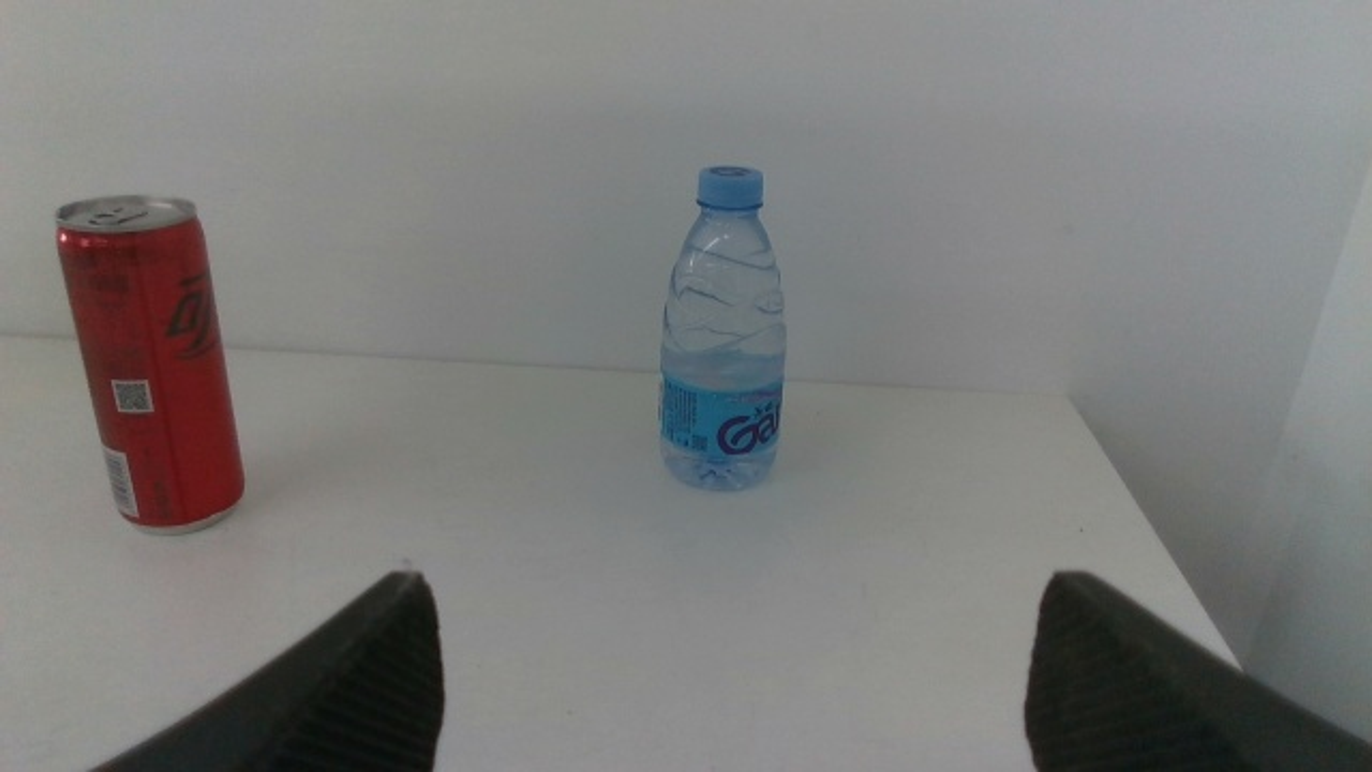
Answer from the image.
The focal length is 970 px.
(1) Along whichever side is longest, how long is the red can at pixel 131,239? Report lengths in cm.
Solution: Roughly 15.5cm.
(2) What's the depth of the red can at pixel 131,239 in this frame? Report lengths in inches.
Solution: Roughly 15.9in.
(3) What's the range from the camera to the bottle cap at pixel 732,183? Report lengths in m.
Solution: Roughly 0.467m.
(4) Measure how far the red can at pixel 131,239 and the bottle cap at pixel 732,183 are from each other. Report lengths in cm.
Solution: Roughly 26.4cm.
